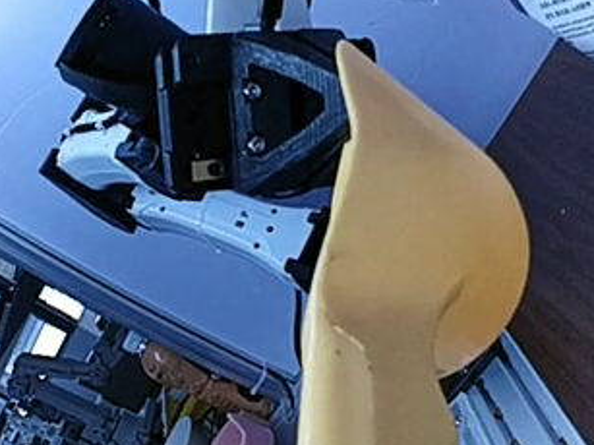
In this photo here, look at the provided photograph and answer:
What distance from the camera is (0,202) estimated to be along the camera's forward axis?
2.488 feet

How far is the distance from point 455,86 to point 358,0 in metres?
0.15

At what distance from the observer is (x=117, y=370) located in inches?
53.24

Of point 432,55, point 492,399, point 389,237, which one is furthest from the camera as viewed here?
point 432,55

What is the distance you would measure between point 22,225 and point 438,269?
74.9 centimetres

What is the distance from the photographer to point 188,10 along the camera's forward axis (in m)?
0.69

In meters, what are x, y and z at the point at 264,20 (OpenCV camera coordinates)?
(-0.015, -0.089, 0.281)

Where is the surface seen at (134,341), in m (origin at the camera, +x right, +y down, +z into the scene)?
(-0.216, 0.159, 0.847)

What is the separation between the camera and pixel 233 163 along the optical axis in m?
0.27

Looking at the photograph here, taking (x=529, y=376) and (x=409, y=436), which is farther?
(x=529, y=376)

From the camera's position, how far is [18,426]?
3911 mm

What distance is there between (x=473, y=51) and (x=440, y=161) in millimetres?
643

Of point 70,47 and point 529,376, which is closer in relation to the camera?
point 70,47

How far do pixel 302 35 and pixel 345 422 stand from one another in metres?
0.19

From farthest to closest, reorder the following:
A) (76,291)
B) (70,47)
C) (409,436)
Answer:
(76,291)
(70,47)
(409,436)

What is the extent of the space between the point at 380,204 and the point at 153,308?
0.73 m

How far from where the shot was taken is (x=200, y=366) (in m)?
0.85

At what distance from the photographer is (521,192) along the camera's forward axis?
59.1 cm

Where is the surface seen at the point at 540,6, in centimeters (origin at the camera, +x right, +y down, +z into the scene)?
(10.9, -9.6, 26.9)

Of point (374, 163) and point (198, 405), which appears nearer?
point (374, 163)

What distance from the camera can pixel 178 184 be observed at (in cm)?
28.1

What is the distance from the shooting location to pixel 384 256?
0.12 m

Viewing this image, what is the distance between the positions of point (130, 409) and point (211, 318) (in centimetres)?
71.5
